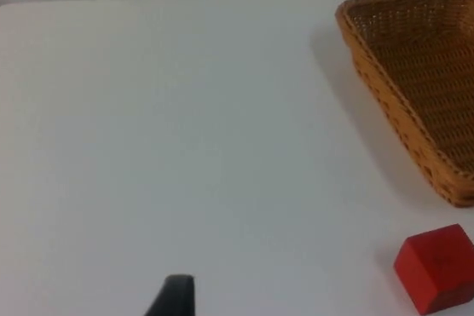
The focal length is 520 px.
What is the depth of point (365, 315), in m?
0.437
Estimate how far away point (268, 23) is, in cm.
70.2
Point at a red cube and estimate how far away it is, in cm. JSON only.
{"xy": [438, 268], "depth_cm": 40.9}
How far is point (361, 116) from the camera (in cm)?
58.4
